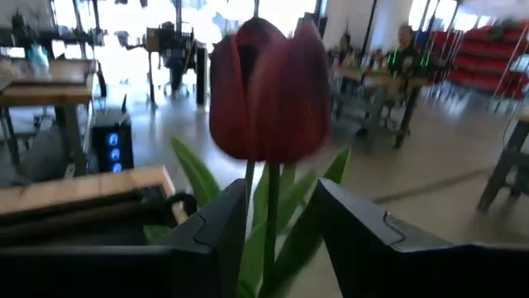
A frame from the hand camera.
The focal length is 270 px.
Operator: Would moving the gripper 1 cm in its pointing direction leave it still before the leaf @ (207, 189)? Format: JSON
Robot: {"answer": true}
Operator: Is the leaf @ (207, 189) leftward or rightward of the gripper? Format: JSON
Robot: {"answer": "left"}
